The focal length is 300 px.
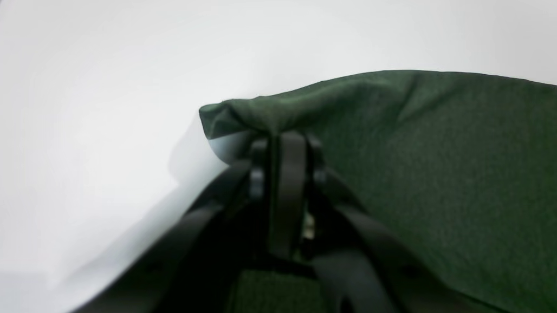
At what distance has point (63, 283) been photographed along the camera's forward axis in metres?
0.137

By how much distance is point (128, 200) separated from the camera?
0.501ft

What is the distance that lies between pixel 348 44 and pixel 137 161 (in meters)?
0.160

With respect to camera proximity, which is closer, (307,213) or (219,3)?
(307,213)

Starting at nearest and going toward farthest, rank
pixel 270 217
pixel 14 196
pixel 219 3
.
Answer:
pixel 270 217, pixel 14 196, pixel 219 3

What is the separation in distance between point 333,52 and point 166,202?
14.7 centimetres

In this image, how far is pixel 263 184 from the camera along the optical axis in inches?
3.86

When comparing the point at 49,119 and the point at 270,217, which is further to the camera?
the point at 49,119

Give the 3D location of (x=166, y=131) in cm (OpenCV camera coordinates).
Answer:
(-6.2, -1.3, 16.6)

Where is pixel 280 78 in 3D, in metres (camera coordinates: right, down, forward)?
(0.002, -0.050, 0.192)

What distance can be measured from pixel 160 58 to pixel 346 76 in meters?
0.119

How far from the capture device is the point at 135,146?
0.160 meters

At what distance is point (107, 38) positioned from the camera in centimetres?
16.9

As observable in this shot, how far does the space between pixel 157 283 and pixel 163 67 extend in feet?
0.476

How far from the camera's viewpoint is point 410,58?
8.91 inches

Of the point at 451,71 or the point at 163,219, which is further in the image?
the point at 451,71

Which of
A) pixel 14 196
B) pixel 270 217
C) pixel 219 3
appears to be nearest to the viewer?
pixel 270 217

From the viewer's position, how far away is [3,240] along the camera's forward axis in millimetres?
135

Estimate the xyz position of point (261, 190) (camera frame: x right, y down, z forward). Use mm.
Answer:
(-5, 11, 97)

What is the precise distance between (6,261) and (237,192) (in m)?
0.124

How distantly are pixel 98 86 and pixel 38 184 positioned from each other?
58mm

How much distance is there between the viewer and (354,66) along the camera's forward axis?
210 millimetres

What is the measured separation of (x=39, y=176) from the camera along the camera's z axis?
145 millimetres
